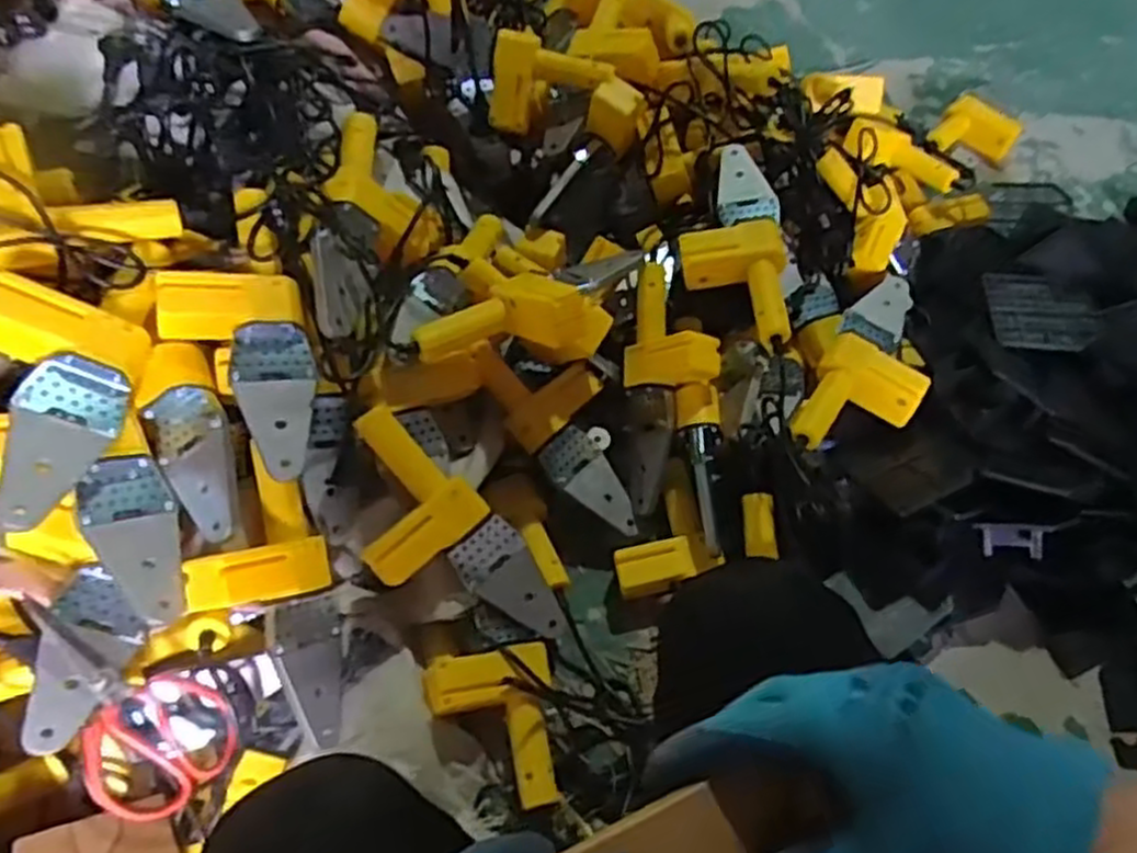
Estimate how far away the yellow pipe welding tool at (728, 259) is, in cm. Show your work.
Opposite edges: (746, 149), (758, 340)
Actual span across the view ≈ 21.7 cm
Apparent span = √((758 − 746)² + (340 − 149)²) = 191 px
Focal length ≈ 820 px
Distance = focal length × actual span / apparent span = 820 × 21.7 / 191 = 93.2 cm
